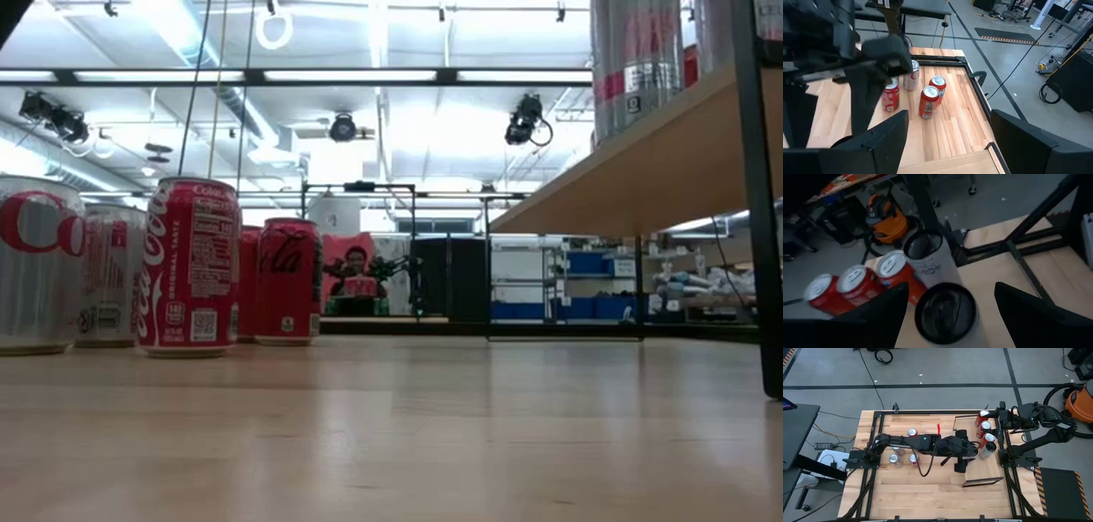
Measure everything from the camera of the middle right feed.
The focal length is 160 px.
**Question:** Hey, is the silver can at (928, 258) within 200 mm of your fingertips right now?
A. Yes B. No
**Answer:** A

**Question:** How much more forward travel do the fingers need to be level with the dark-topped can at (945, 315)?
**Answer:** 17 mm.

